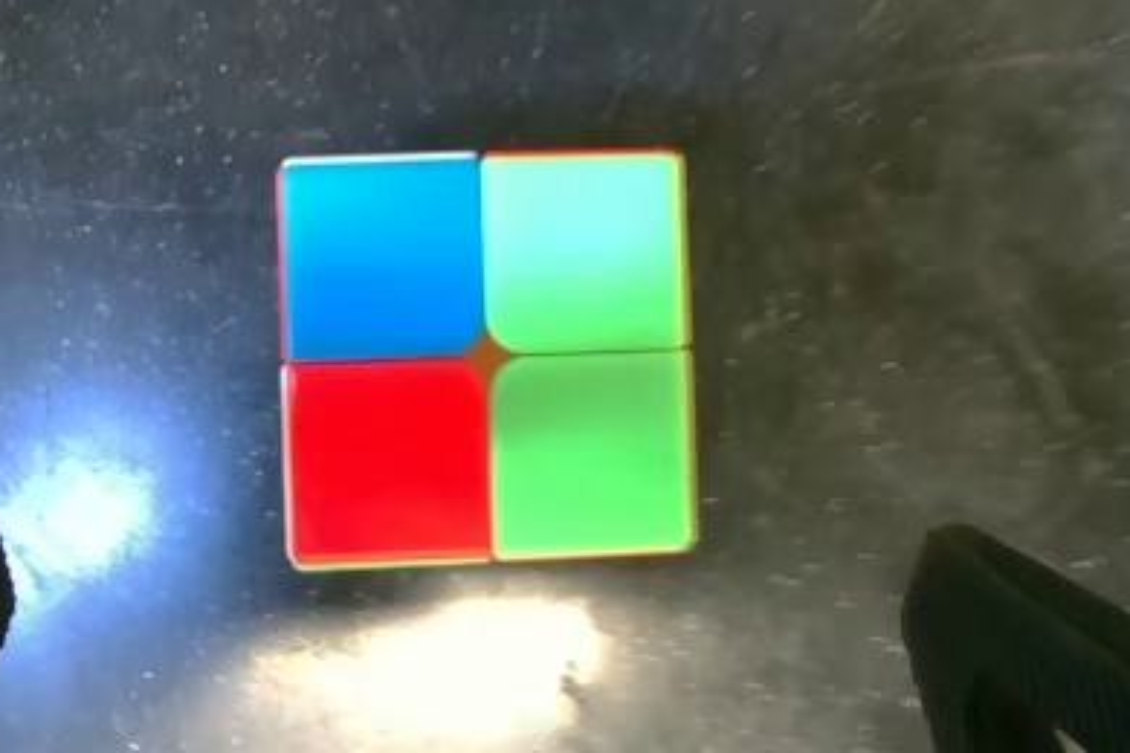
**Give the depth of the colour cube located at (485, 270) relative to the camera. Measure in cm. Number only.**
11.3

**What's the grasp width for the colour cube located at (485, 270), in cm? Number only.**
4.8

